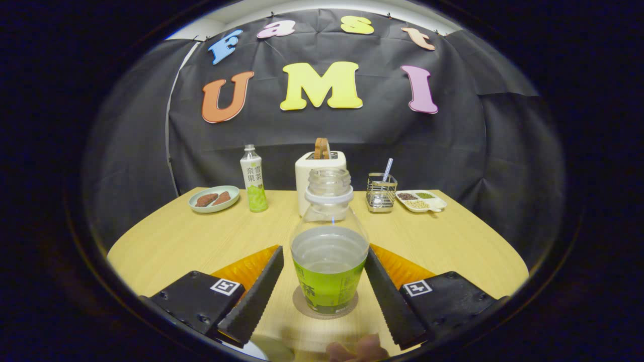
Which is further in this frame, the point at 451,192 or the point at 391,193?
the point at 451,192

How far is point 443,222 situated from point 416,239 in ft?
0.433

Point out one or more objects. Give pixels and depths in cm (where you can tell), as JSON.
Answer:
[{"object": "pale plate", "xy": [214, 199], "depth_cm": 47.8}, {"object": "white toaster", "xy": [304, 174], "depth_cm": 35.2}, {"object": "open bottle", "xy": [329, 246], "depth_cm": 10.5}, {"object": "wire holder", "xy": [381, 192]}, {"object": "round coaster", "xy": [310, 310]}, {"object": "wooden table", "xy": [176, 241]}]

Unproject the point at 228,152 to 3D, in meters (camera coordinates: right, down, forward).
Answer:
(-0.441, -0.165, 0.618)

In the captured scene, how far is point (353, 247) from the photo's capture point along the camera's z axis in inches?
4.26

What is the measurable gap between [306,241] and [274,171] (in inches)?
23.07

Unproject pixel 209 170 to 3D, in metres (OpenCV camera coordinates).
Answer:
(-0.574, -0.080, 0.636)

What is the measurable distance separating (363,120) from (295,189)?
1.405 ft

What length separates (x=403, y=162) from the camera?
0.634 m

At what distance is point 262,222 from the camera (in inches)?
15.07

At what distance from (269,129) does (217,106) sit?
0.339m

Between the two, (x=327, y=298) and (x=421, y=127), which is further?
(x=421, y=127)

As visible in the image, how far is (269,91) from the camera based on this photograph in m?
0.544

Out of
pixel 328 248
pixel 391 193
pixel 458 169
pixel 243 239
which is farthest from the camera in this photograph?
pixel 458 169

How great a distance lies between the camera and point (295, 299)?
17.5cm

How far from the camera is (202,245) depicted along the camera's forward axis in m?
0.255

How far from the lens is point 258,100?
0.555 m

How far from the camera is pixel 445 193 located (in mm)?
661
